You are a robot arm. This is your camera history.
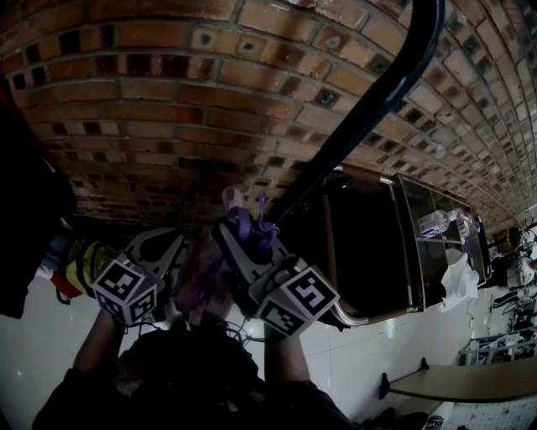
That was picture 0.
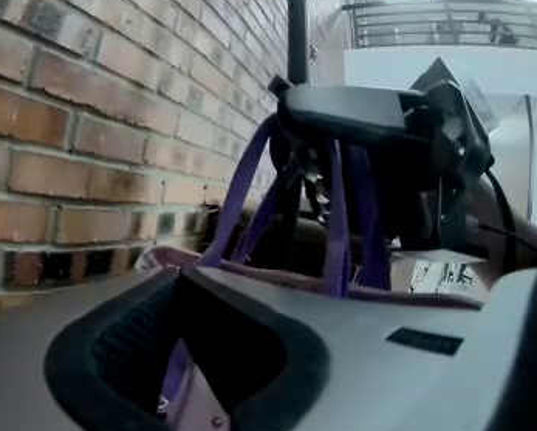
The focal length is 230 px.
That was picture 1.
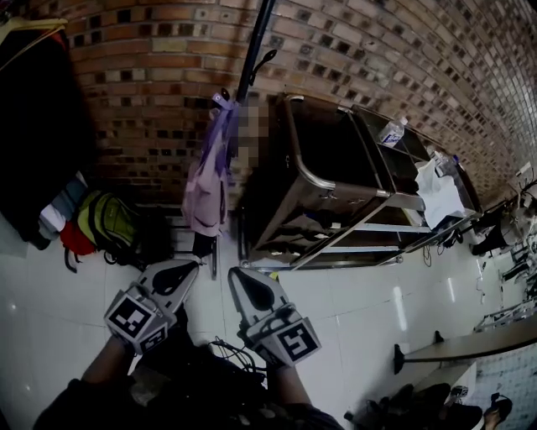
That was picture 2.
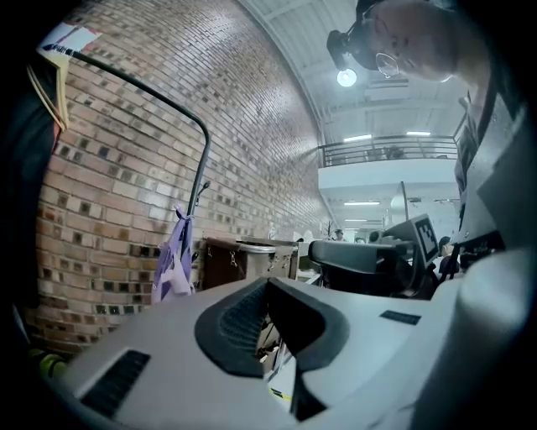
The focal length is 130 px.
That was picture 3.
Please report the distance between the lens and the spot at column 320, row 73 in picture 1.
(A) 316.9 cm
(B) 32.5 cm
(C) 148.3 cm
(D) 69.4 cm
C

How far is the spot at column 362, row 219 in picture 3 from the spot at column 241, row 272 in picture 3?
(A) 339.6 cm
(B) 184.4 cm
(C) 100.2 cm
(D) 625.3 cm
D

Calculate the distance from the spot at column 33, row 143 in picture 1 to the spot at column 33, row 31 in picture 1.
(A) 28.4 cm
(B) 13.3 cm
B

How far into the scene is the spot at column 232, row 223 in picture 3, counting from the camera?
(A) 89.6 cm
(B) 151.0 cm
A

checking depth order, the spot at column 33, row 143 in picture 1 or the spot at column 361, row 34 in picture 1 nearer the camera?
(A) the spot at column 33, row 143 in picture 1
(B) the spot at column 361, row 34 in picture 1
A

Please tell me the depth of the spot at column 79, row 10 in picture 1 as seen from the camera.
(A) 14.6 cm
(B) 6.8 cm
A

